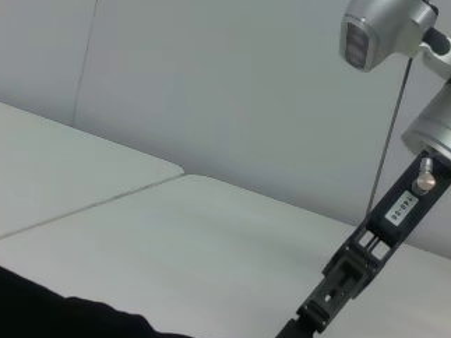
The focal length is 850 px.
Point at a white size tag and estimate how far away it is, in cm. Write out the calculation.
Position in the image: (408, 200)
Edges: (391, 221), (412, 195)
Size in pixels = √((412 − 391)² + (221 − 195)²) = 33 px
Actual size ≈ 1.9 cm
Depth = focal length × actual size ÷ size in pixels = 850 × 1.9 ÷ 33 = 48.9 cm
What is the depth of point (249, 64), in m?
0.90
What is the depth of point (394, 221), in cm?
48.4
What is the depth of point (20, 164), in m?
0.82
